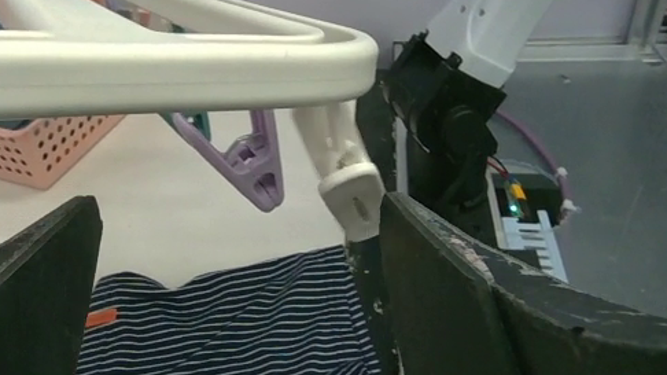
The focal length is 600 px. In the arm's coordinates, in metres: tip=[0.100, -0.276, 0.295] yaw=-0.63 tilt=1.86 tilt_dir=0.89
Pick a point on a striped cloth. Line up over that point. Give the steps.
Striped cloth: at (227, 371)
Spot straight below the gripper: below the image
Error right in the image ≈ -0.052 m
Error up in the image ≈ 0.146 m
Image right, in the arm's axes = (cos(yaw), sin(yaw)) = (cos(-0.63), sin(-0.63)) = (0.808, -0.589)
Image up, in the arm's axes = (-sin(yaw), cos(yaw)) = (0.589, 0.808)
Move = error right × image right + error up × image up = -0.052 × (0.808, -0.589) + 0.146 × (0.589, 0.808) = (0.044, 0.149) m
Goal = tip + move = (0.100, -0.276) + (0.044, 0.149) = (0.144, -0.127) m
Distance to move = √(0.044² + 0.149²) = 0.155 m
Already lined up (within 0.02 m)? 0.155 ≥ 0.02, so no
